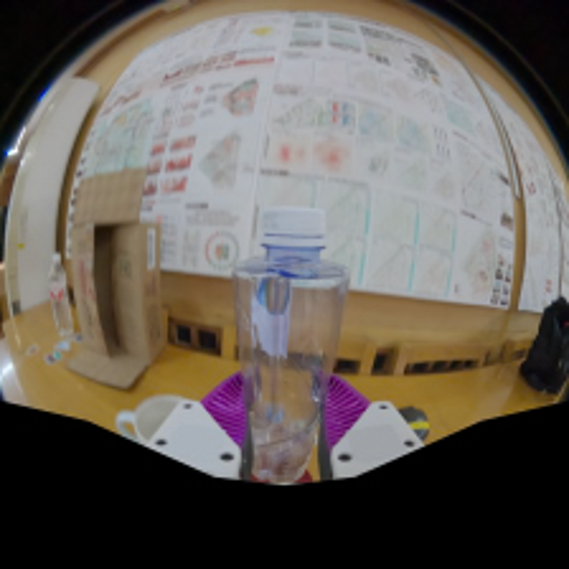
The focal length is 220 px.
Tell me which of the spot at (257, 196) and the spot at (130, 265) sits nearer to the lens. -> spot at (130, 265)
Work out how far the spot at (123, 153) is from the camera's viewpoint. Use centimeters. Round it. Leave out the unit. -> 47
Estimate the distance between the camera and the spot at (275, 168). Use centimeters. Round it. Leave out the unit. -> 44
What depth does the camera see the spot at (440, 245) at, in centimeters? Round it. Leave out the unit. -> 43
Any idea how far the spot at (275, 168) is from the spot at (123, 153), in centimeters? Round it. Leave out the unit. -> 53
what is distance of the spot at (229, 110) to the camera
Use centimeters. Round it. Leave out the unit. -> 42
